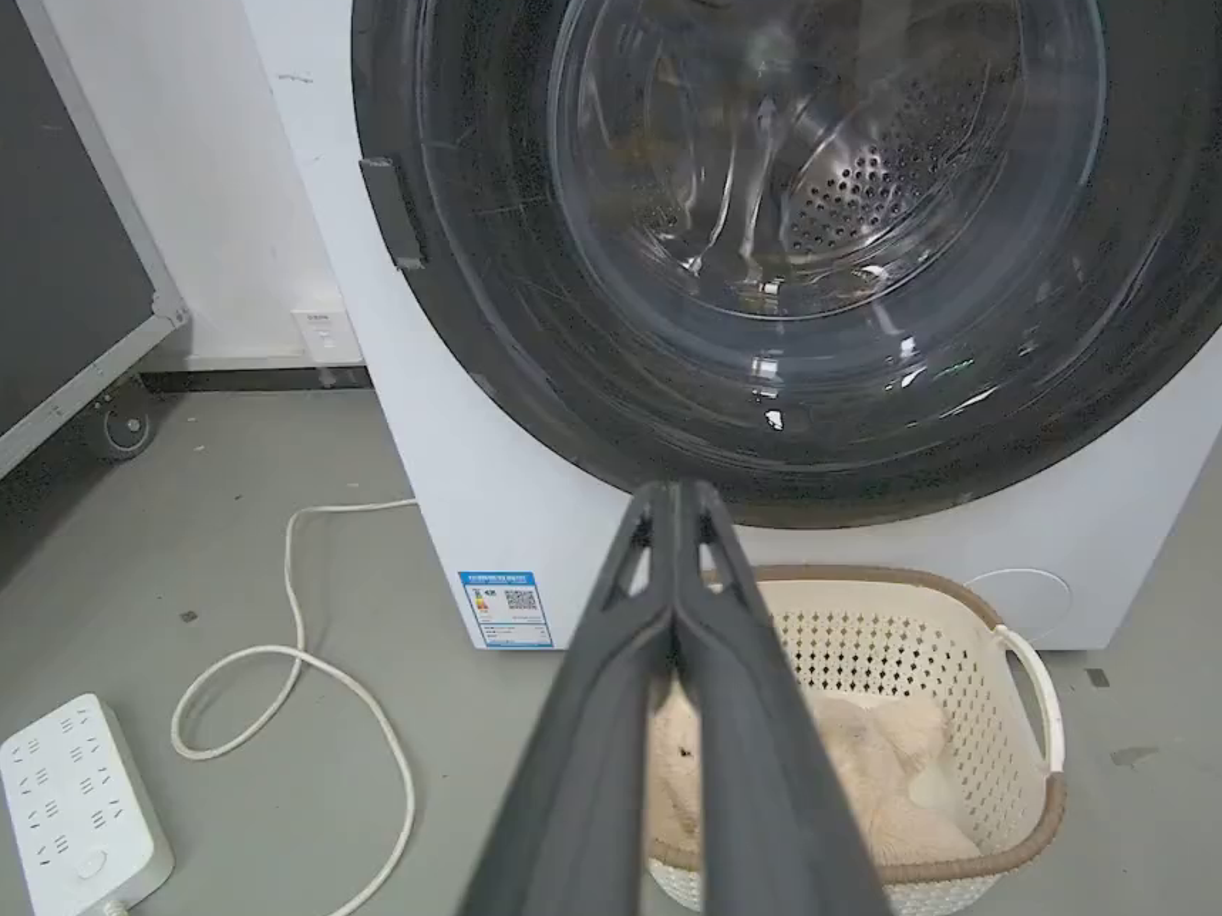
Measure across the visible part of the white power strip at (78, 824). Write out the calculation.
Actual size ≈ 10.7 cm
Endpoints: (19, 850), (145, 797)
Apparent size = √((145 − 19)² + (850 − 797)²) = 137 px
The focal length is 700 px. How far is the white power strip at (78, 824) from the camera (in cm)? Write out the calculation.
Distance from the camera = focal length × actual size / apparent size = 700 × 10.7 / 137 = 54.7 cm
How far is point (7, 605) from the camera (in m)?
0.839
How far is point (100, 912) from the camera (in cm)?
52.9
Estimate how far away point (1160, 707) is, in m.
0.630
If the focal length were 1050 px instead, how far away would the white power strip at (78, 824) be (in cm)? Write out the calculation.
Distance from the camera = focal length × actual size / apparent size = 1050 × 10.7 / 137 = 82.0 cm
